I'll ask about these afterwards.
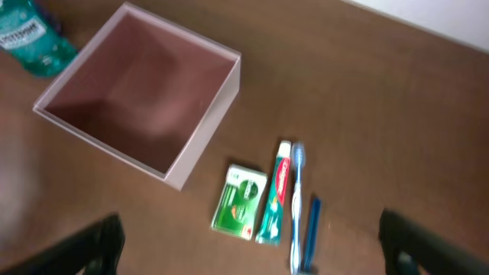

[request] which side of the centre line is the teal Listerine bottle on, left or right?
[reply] Left
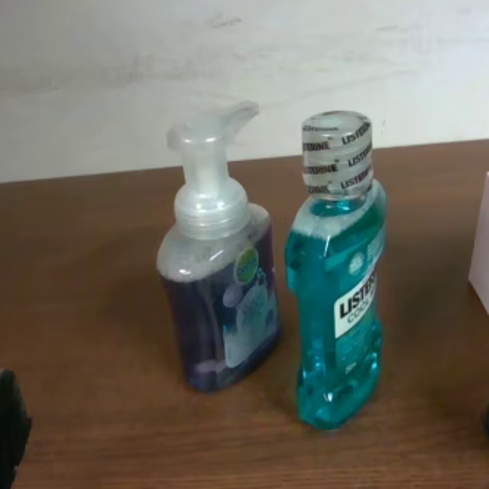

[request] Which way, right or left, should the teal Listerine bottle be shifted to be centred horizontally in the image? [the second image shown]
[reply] Left
